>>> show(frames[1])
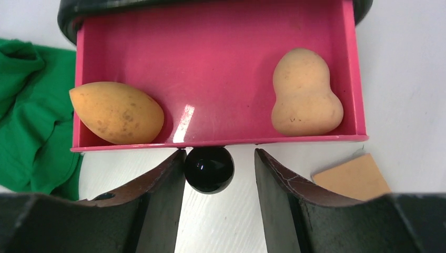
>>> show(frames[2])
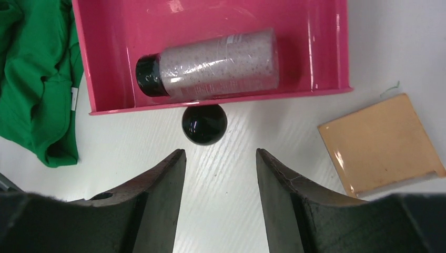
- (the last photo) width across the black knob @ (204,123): 2.9cm.
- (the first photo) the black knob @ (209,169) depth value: 12.1cm.
